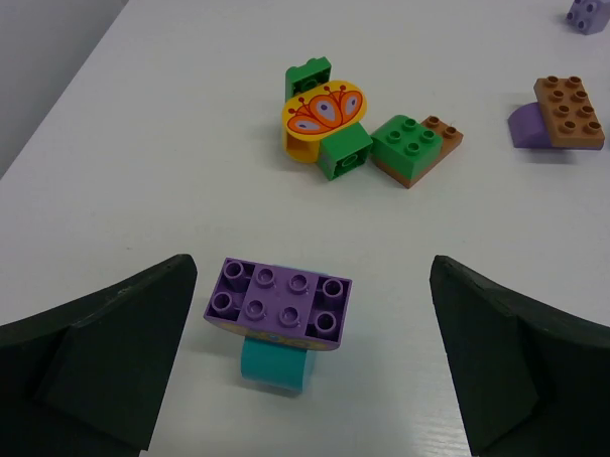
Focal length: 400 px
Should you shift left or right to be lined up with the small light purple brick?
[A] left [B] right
B
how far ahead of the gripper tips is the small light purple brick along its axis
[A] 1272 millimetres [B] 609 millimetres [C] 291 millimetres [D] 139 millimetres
C
